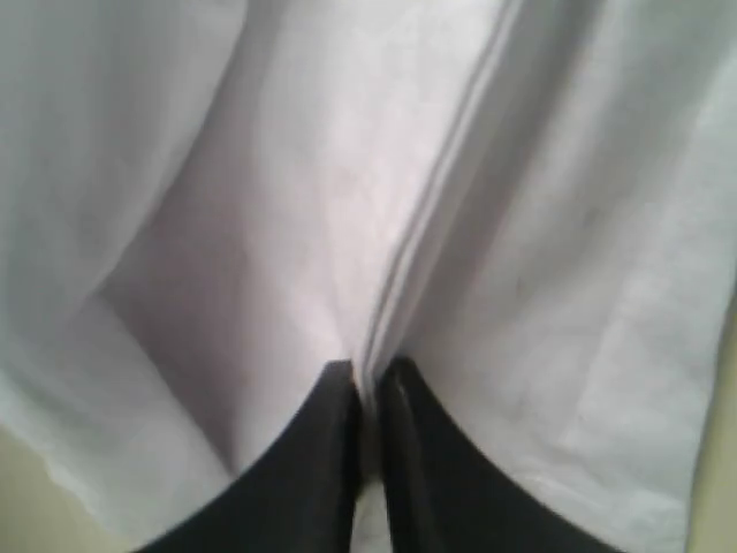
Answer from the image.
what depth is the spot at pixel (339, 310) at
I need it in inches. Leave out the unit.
5.4
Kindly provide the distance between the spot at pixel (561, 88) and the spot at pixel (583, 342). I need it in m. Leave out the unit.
0.053
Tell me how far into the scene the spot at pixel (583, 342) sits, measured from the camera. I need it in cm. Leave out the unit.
12.1
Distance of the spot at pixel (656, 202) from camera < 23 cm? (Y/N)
Y
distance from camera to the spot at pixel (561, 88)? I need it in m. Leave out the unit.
0.104
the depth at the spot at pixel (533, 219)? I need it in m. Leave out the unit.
0.114
